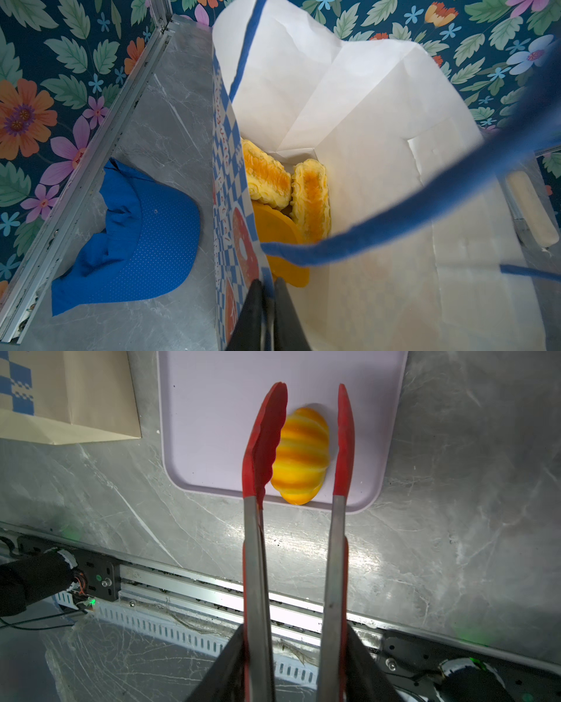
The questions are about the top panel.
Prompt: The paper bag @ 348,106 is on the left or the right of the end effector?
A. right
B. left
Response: A

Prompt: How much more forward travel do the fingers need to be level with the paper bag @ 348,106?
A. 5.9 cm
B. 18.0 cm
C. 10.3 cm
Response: B

